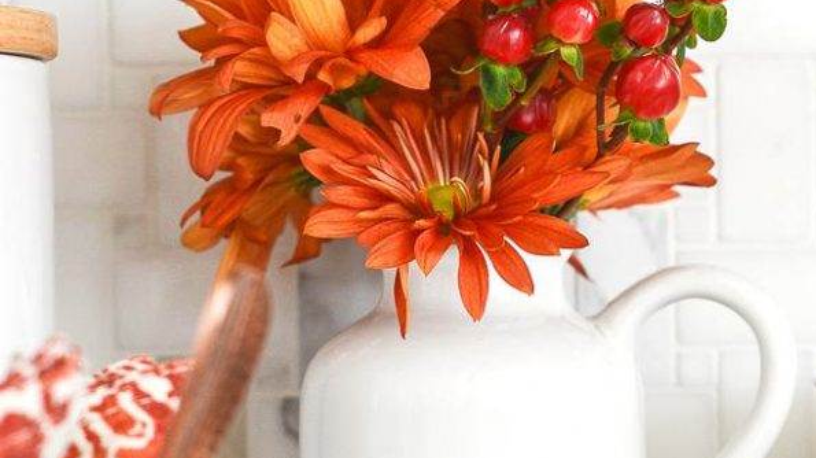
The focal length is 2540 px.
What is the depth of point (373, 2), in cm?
78.2
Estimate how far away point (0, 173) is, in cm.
81.9
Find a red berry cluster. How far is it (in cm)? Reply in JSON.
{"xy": [580, 23], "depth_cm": 73.5}
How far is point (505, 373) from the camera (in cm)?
77.0
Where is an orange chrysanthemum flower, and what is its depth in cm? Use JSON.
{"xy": [307, 33], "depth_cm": 76.6}
